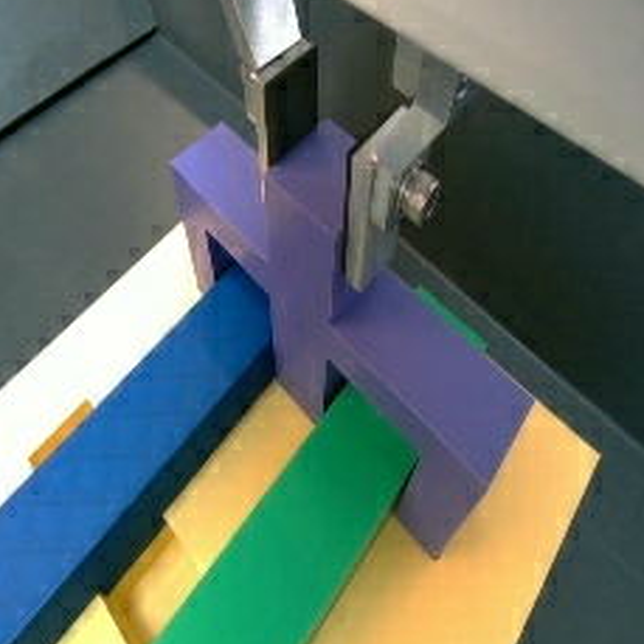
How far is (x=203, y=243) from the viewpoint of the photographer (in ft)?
0.686

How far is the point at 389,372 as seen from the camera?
6.10 inches

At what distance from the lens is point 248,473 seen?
198mm

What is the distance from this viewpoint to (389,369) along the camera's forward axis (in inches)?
6.12

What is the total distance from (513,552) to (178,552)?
15.0 cm

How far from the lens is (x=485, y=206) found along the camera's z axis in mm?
272

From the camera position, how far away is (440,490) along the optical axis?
0.530 ft

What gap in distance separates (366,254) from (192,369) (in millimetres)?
94

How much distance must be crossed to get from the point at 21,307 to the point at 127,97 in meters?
0.180

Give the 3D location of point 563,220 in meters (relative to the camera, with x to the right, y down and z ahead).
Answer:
(0.131, -0.041, 0.243)

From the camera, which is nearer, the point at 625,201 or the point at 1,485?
the point at 1,485

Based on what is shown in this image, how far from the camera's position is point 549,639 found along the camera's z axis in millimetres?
223

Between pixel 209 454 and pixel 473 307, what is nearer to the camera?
pixel 209 454

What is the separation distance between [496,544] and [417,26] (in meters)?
0.168

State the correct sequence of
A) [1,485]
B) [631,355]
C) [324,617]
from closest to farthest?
[324,617]
[1,485]
[631,355]

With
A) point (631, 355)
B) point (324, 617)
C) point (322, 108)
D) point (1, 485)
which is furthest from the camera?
point (322, 108)

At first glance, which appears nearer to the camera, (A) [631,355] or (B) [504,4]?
(B) [504,4]

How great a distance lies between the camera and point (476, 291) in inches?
11.77

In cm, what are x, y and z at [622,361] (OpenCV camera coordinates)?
(16.8, 1.6, 25.2)

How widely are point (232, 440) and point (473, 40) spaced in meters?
0.168

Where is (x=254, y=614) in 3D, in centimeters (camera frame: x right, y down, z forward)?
(-2.3, 7.5, 14.9)

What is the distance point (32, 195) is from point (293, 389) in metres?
0.278

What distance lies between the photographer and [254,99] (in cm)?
13.5
